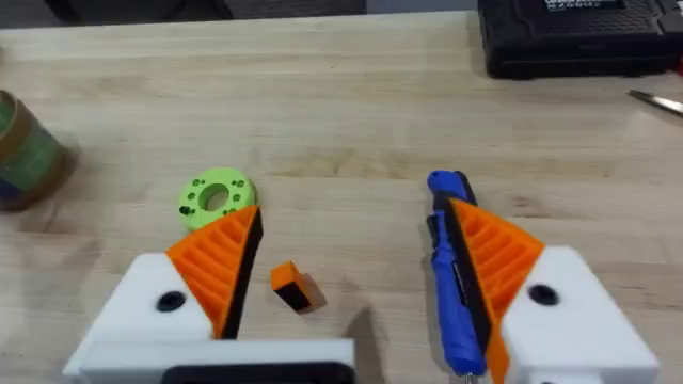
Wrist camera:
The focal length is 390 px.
Camera-to-spot at (x=473, y=195) range? Give it in cm. Digits only. 41.5
Estimate, in the real 3D scene, the distance from the bucket at (x=27, y=150) to the spot at (x=292, y=338). Give it in cm. Digits only. 40.2
Please identify which of the spot at (x=417, y=26) and the bucket at (x=27, y=150) is nearest the camera. bucket at (x=27, y=150)
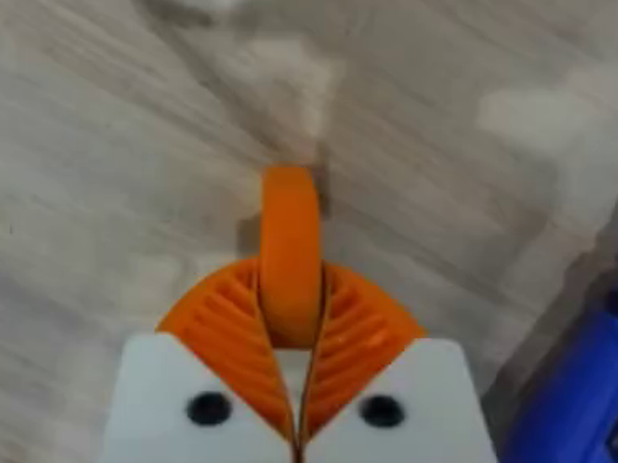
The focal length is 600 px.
Camera-to-wedge at (x=291, y=253) range? Give it in cm. Digits only. 18.6
Estimate, in the real 3D scene, the distance from the spot at (x=546, y=5) to the wedge at (x=291, y=253). Give it in cm. Digits only. 14.5
